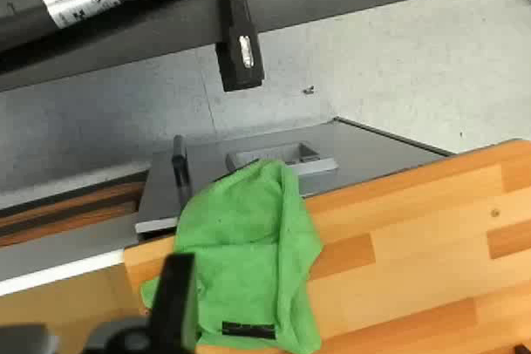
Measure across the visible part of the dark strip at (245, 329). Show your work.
Real span ~ 4.9 cm
Edge pixels: (221, 328), (276, 332)
Span in pixels = sqrt((276 - 221)**2 + (332 - 328)**2) = 55 px
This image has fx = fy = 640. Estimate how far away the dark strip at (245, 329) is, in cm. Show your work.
Depth = focal length * real span / span in pixels = 640 * 4.9 / 55 = 57.0 cm
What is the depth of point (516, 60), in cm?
113.3
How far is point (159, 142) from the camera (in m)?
1.099
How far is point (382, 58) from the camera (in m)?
1.107
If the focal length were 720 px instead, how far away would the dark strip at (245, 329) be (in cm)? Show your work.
Depth = focal length * real span / span in pixels = 720 * 4.9 / 55 = 64.1 cm
